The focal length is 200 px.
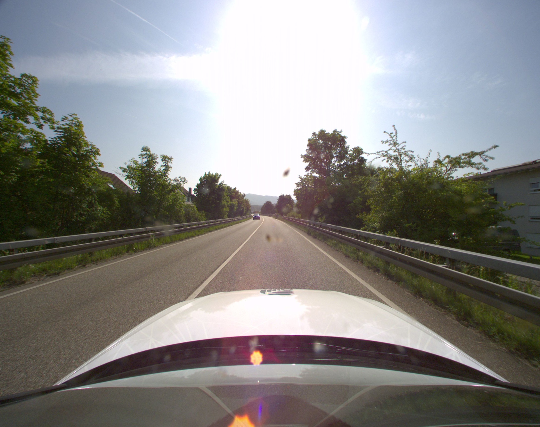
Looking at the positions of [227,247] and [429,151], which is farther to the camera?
[227,247]

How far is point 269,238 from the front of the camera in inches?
522

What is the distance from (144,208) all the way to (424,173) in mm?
14390

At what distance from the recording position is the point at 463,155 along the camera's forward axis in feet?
18.9

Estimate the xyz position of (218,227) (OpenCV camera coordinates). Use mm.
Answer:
(-5796, 1569, 21007)

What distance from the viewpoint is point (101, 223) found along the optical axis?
9071mm

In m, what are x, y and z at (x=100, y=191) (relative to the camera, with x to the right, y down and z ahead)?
(-8.03, -0.96, 9.35)

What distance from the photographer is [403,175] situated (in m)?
7.06

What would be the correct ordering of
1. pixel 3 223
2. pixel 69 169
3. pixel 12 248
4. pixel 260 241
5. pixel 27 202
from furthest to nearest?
pixel 260 241 → pixel 69 169 → pixel 27 202 → pixel 3 223 → pixel 12 248

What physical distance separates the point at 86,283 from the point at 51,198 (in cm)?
508

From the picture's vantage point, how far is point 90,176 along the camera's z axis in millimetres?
7843

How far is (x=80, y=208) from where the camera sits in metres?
7.84

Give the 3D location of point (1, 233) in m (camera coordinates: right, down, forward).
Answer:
(-7.57, 0.59, 5.62)

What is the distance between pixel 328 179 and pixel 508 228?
45.3 ft

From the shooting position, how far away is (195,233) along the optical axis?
15.0 metres

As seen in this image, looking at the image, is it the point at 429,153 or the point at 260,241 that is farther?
the point at 260,241

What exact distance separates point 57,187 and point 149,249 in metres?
3.89

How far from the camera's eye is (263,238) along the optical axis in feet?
43.6

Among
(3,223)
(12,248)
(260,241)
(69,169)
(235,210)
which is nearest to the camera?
(12,248)

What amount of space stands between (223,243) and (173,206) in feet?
20.7

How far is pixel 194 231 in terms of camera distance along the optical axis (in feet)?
48.6

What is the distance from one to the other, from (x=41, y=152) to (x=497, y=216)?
13607 millimetres

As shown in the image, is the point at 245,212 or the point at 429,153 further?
the point at 245,212
